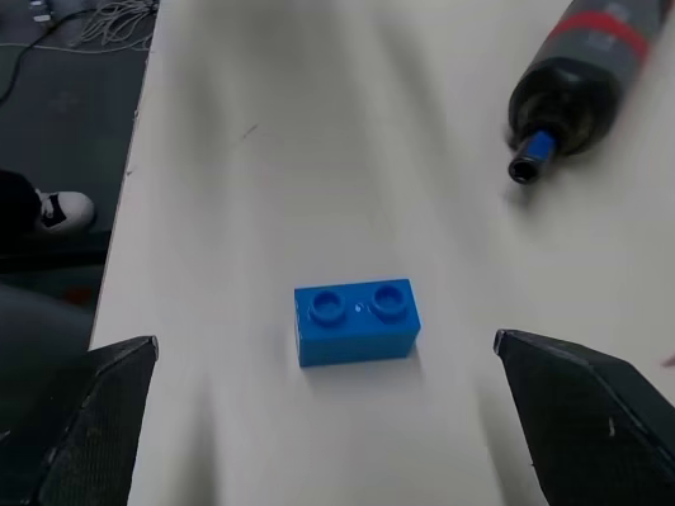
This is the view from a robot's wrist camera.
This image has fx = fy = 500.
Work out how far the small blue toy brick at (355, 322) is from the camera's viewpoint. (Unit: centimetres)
13.6
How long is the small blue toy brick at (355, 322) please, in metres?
0.034
